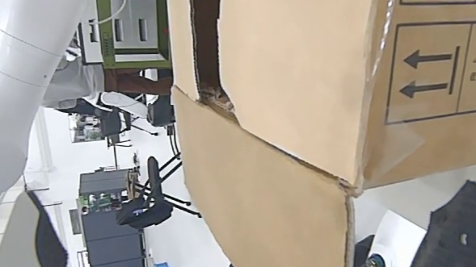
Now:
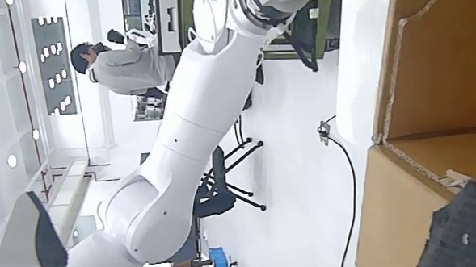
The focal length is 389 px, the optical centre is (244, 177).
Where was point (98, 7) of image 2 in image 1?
hidden
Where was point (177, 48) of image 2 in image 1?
[100, 58]
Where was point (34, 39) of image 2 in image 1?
out of view
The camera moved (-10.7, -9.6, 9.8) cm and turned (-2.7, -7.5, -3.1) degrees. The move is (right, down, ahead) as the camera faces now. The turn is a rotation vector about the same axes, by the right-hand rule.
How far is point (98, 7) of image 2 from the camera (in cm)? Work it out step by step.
Match in image 1: hidden, so can't triangulate
Depth ≈ 562.6 cm
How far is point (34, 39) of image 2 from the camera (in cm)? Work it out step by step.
Match in image 1: out of view, so can't triangulate
Depth ≈ 575.0 cm
